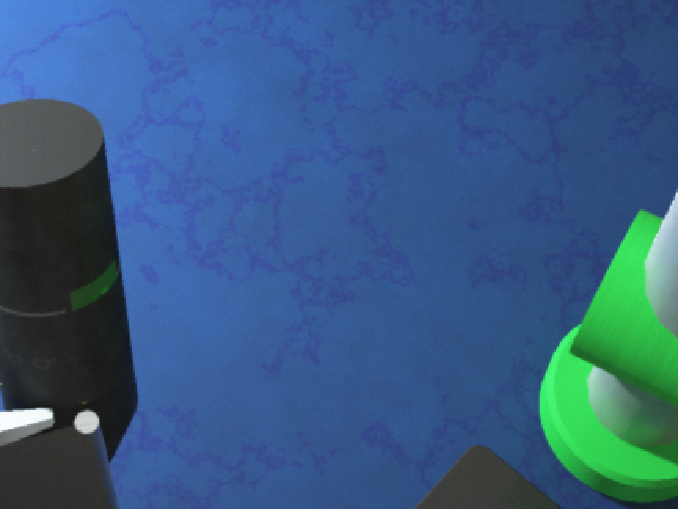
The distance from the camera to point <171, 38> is 45.3 inches.
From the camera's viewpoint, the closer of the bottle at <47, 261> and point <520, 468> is the bottle at <47, 261>.
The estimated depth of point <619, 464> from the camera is 38.2 inches.
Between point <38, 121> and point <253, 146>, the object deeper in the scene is point <253, 146>.
